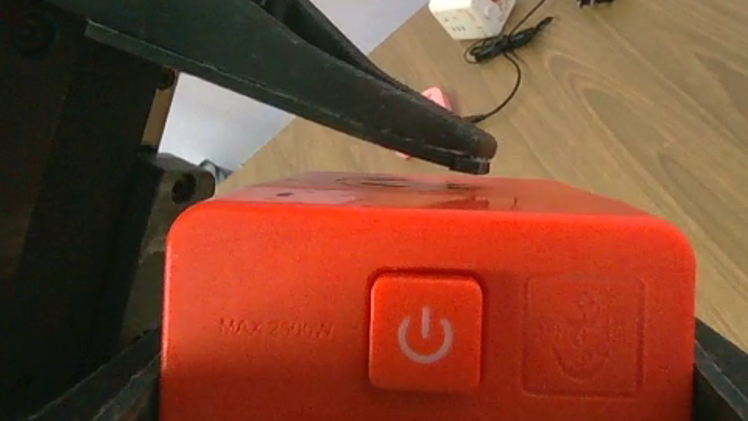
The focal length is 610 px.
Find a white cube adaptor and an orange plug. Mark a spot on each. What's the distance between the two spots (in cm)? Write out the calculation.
White cube adaptor: pixel (471, 3), depth ~ 57.6 cm
Orange plug: pixel (377, 331), depth ~ 6.7 cm
Gap across the image ~ 14.6 cm
Depth gap = 57.6 - 6.7 = 50.9 cm
Total distance = sqrt(gap across the image**2 + depth gap**2) = sqrt(14.6**2 + 50.9**2) = 53.0 cm
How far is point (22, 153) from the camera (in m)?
0.105
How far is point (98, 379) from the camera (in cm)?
7.0
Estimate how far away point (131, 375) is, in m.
0.072
